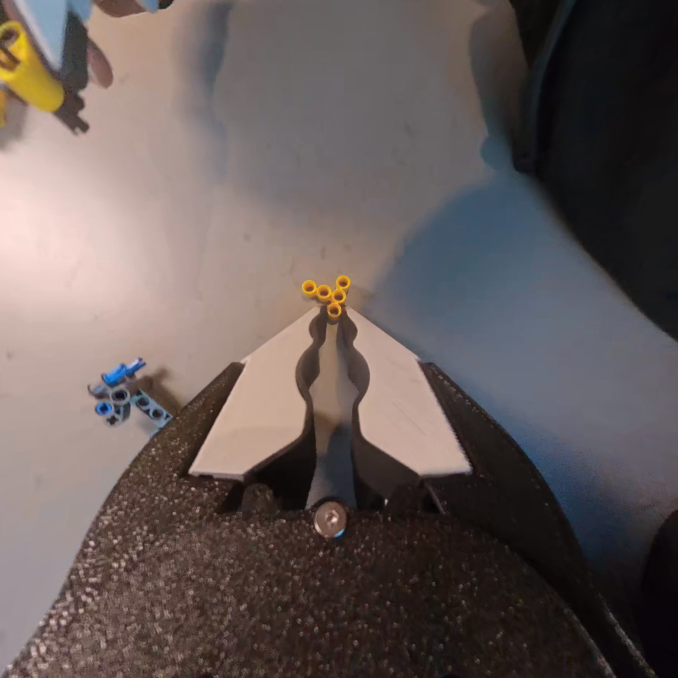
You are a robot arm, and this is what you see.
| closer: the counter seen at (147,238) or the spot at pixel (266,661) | spot at pixel (266,661) |
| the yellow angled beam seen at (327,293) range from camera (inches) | 6.2 |
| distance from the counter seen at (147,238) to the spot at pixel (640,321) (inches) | 11.1 |
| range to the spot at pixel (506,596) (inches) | 1.7 |
